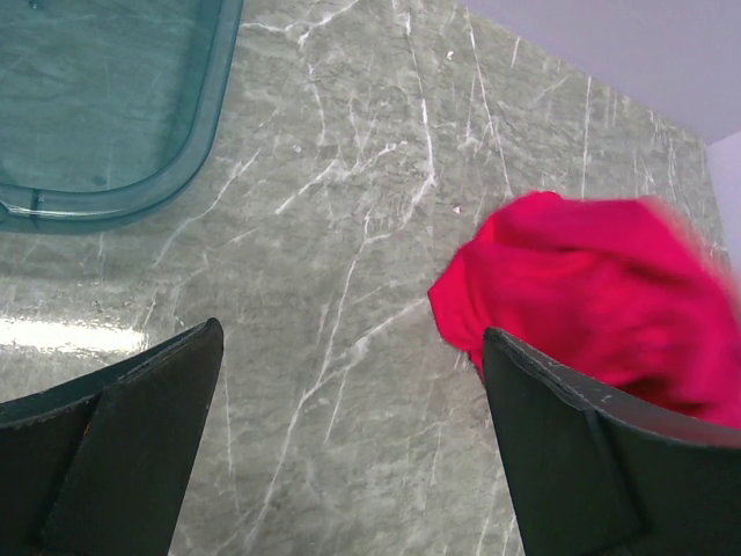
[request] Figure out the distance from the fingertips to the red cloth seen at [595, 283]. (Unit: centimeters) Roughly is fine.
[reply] About 30cm
